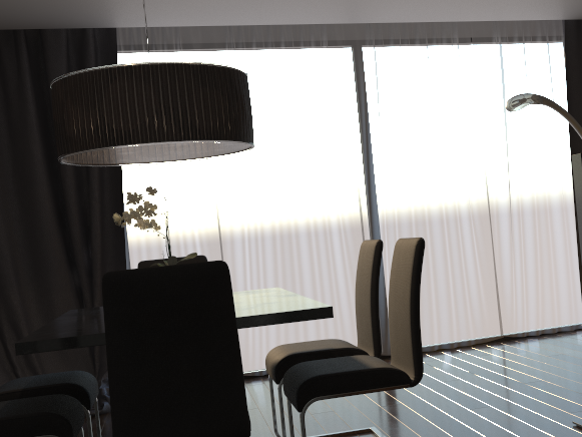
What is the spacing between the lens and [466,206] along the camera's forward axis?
6.97m

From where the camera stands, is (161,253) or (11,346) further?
(161,253)

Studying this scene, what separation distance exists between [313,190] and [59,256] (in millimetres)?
1886

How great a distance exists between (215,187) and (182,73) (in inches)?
124

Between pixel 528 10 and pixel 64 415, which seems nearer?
pixel 64 415

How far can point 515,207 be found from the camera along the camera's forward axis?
7116mm

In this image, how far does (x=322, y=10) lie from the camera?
5930 millimetres

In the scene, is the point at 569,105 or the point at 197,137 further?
the point at 569,105

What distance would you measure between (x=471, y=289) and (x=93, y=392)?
379 centimetres

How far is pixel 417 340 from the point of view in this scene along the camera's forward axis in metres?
3.35

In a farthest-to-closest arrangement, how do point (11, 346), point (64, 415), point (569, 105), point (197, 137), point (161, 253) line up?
point (569, 105)
point (161, 253)
point (11, 346)
point (197, 137)
point (64, 415)

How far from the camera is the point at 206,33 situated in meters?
6.60

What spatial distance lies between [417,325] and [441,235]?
143 inches

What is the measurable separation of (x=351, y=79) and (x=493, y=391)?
284 cm

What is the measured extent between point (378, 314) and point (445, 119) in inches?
129

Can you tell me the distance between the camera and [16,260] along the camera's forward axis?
6.09 meters

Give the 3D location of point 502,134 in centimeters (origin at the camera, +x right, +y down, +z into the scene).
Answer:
(172, -68, 707)

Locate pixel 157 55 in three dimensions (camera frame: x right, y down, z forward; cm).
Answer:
(-94, -116, 649)

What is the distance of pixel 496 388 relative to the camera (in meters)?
5.13

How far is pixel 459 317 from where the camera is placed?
6.98 metres

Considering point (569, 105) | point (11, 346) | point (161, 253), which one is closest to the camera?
point (11, 346)

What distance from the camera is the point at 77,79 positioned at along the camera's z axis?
3.48 m

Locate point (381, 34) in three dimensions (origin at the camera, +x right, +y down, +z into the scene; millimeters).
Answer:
(711, -1438, 6898)
